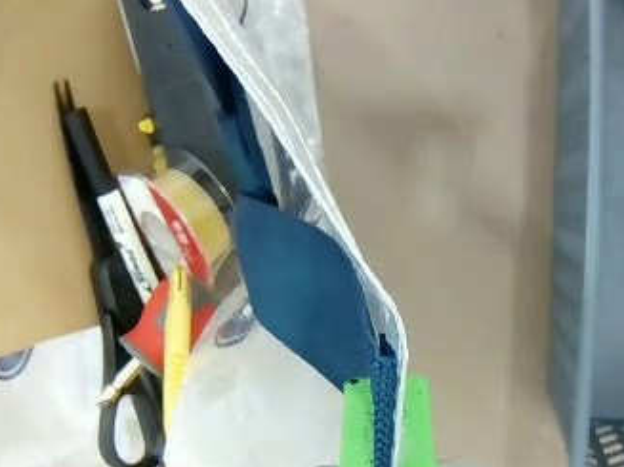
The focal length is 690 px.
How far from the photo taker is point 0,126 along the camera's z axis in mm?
261

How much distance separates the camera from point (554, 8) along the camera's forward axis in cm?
34.6

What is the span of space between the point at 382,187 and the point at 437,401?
11.9cm

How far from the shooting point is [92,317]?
30.8cm

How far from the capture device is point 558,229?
0.331 metres

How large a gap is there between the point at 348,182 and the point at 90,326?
0.153m

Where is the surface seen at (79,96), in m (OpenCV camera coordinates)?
(-0.104, -0.061, 0.292)

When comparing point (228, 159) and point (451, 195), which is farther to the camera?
point (451, 195)

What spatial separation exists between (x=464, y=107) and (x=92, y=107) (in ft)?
0.618

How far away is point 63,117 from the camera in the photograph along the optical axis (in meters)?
0.284

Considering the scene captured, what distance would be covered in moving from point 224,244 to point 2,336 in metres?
0.104

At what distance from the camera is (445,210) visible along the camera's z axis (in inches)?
14.14

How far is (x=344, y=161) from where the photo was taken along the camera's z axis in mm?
369

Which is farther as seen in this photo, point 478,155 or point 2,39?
point 478,155

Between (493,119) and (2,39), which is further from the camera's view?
(493,119)

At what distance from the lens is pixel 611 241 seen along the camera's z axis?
1.125 ft

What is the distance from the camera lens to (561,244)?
0.992ft

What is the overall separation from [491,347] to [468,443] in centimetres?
5.5

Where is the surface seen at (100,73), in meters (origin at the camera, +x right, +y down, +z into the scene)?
(-0.097, -0.072, 0.299)

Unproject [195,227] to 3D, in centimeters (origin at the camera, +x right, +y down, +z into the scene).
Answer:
(-4.9, -0.3, 29.0)

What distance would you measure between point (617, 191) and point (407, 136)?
0.382ft
